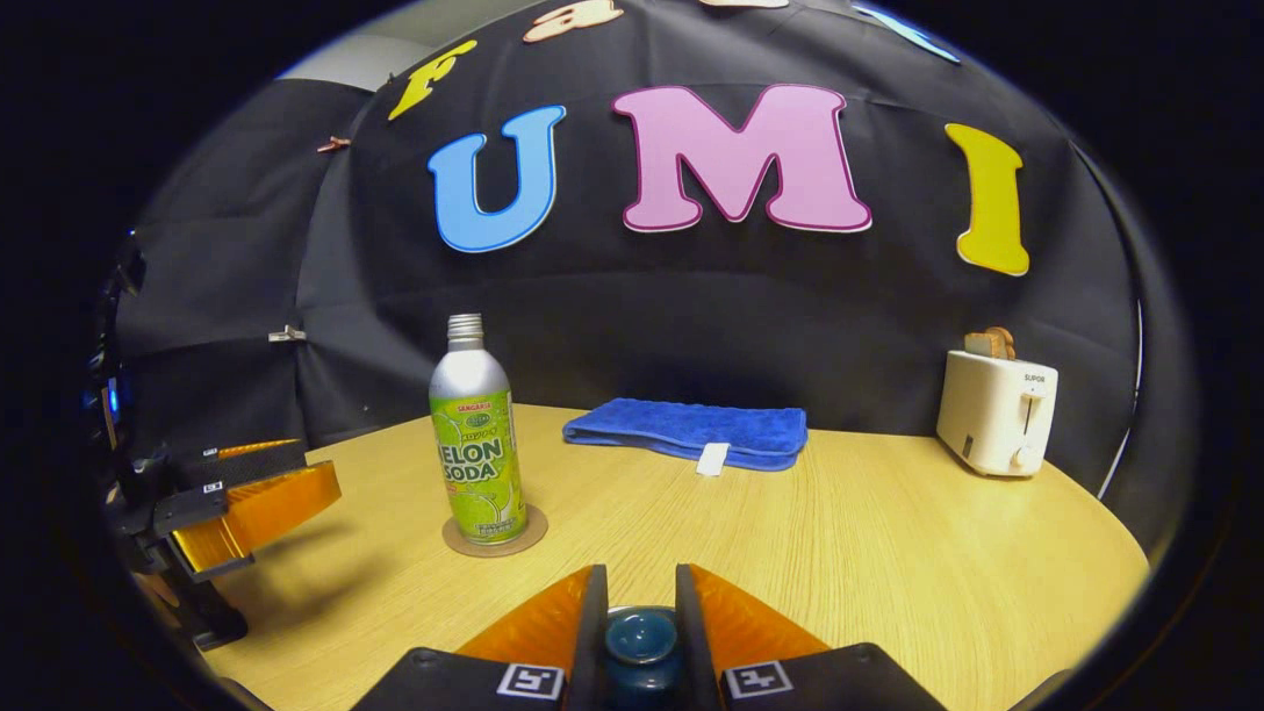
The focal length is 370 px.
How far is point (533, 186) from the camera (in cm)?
53.5
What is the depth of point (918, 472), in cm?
40.2
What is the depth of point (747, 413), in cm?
62.2
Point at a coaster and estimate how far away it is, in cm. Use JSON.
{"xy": [536, 529], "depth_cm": 31.7}
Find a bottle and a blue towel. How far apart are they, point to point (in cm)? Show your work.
Bottle: pixel (468, 380), depth ≈ 24.5 cm
Blue towel: pixel (665, 426), depth ≈ 58.5 cm
Gap in the image plane ≈ 17.2 cm
Depth gap = 58.5 − 24.5 = 34.0 cm
Straight-line distance = √(gap in the image plane² + depth gap²) = √(17.2² + 34.0²) = 38.1 cm
